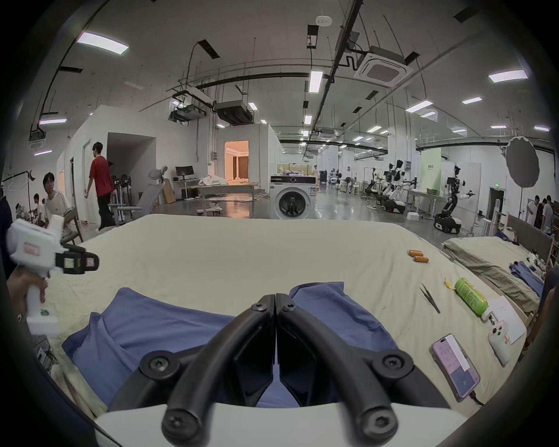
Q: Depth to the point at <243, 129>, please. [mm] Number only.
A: 6323
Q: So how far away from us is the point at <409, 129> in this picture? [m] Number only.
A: 4.75
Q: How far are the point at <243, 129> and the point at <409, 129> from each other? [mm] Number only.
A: 7167
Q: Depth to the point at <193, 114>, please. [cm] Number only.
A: 493
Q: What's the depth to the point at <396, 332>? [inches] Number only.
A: 10
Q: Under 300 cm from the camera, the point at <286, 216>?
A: yes
